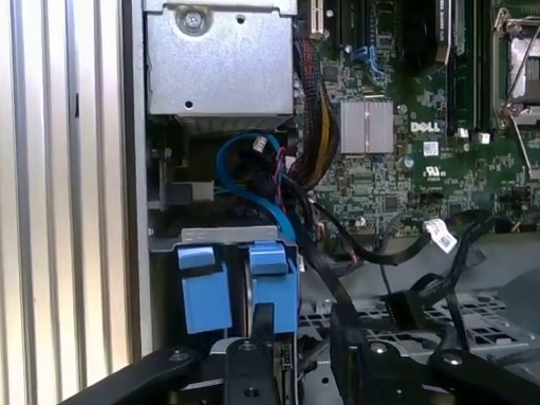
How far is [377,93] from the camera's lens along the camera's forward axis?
0.34 metres

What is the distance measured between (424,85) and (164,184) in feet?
0.80

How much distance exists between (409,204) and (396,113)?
0.250 ft

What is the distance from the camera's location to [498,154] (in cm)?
35.8

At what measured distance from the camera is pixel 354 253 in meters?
0.34

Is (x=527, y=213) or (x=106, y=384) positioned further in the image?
(x=527, y=213)

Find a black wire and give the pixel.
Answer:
(337, 301)

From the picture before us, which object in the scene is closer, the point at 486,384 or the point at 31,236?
the point at 486,384

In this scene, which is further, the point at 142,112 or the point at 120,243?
the point at 120,243

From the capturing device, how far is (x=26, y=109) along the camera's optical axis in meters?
0.33

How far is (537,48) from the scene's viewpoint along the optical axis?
13.89 inches

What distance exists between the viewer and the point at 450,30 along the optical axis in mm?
271

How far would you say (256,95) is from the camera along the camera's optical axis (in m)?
0.18

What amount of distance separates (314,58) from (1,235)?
27.8cm

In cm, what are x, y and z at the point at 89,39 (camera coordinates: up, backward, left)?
(13.1, -32.9, 14.5)

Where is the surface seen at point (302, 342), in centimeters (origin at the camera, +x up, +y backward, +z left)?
(-9.8, -29.5, -2.3)

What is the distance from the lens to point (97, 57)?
0.33 meters

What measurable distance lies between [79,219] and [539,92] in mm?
403
